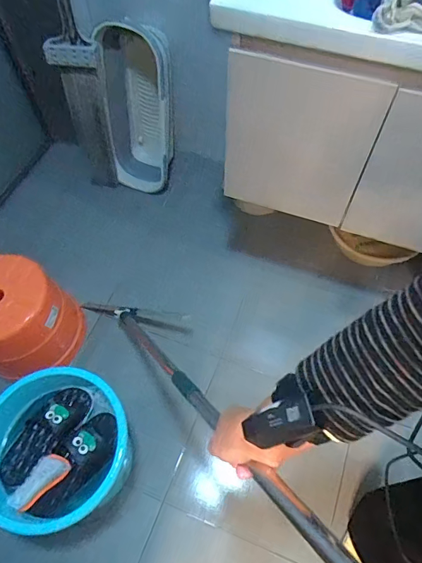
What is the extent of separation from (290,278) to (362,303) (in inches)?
9.52

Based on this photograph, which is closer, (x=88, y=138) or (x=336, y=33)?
(x=336, y=33)

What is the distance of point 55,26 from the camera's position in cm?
111.6

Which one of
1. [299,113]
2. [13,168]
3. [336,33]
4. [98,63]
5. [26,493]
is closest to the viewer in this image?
[336,33]

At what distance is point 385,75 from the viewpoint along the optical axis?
0.629 m

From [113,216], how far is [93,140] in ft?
0.908

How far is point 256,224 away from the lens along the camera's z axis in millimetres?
1400

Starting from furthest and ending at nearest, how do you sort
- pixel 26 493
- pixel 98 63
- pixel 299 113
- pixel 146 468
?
pixel 98 63 > pixel 146 468 > pixel 26 493 > pixel 299 113

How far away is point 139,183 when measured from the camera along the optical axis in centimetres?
149.3

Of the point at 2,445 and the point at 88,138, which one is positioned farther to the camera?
the point at 88,138

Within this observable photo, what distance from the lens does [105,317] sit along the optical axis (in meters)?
1.240

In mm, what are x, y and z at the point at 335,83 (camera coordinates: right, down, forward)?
(204, -325, 675)

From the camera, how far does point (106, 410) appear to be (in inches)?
35.85

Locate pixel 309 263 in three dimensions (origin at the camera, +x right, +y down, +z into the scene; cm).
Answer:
(33.8, -6.2, 141.0)

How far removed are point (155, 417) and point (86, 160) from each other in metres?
0.894

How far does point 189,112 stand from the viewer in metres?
1.311

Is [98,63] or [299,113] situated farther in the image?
[98,63]

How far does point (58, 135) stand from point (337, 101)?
0.980m

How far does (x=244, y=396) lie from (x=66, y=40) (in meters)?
1.097

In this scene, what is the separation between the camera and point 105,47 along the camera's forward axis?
116.4 centimetres

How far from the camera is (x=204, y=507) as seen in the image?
985 millimetres

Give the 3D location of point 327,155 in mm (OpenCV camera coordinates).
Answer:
(229, -246, 804)

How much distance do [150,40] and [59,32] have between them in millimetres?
247
